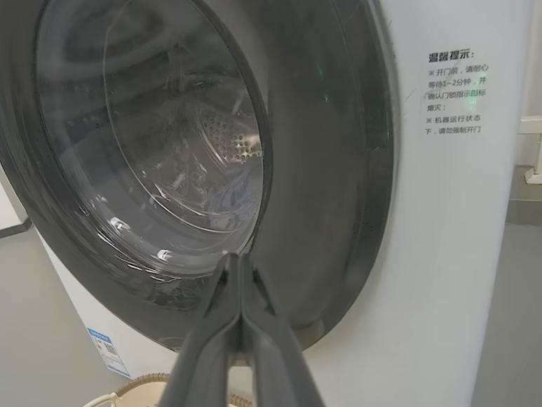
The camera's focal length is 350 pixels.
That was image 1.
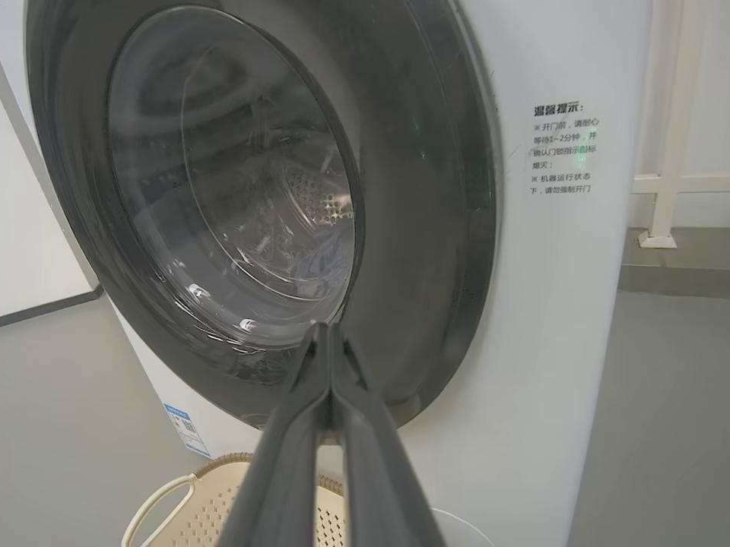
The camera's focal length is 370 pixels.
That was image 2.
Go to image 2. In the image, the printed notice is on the right.
